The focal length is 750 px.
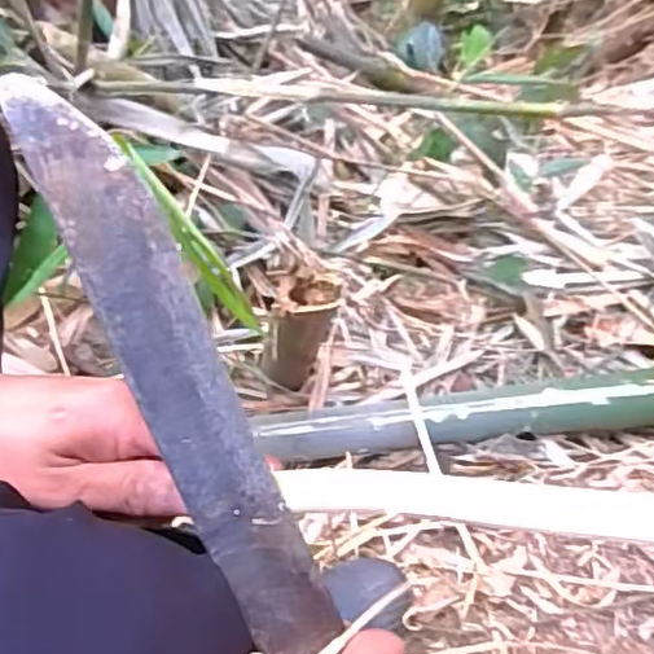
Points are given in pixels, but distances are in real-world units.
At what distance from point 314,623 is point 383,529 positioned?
1.501ft

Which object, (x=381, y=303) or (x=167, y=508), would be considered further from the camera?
(x=381, y=303)

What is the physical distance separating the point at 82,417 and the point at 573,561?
595 millimetres

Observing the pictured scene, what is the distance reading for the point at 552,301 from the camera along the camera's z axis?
3.201 ft

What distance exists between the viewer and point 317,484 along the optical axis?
280 mm

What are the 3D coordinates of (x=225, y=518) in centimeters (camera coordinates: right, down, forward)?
(-3.9, 7.3, 27.4)

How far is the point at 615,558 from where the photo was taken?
2.443 ft

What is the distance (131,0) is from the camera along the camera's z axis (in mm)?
1035

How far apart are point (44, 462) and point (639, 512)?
0.21 m

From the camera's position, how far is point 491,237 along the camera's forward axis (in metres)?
1.12

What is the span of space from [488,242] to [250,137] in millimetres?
379

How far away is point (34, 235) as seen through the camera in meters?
0.51

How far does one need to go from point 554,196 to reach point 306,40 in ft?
1.55

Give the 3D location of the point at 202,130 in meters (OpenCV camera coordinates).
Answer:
(-0.151, -0.221, 0.921)

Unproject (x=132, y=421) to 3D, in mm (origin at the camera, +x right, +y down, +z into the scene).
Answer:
(-77, 37, 285)

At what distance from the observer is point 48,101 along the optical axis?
25.8cm

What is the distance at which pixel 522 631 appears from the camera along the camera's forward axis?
66.6cm

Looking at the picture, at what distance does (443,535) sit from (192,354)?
0.54 metres

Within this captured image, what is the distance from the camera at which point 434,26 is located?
1.75 meters
